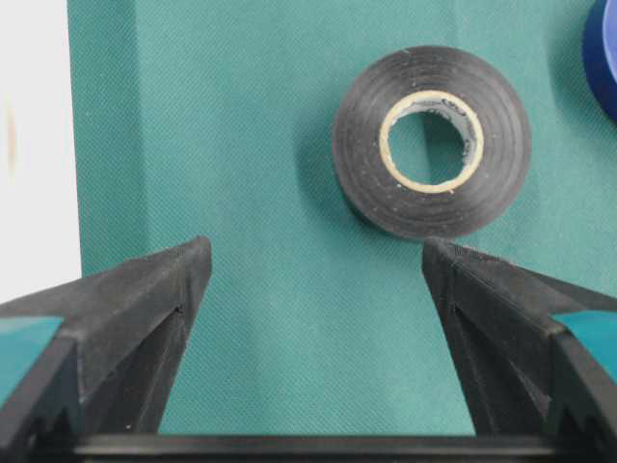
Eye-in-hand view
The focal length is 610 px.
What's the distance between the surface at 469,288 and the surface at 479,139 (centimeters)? 10.0
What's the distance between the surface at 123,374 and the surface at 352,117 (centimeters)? 12.4
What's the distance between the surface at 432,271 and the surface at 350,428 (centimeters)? 9.1
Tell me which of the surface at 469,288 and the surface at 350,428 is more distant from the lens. surface at 350,428
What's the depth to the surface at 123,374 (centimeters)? 13.2
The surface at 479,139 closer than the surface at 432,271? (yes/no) No.
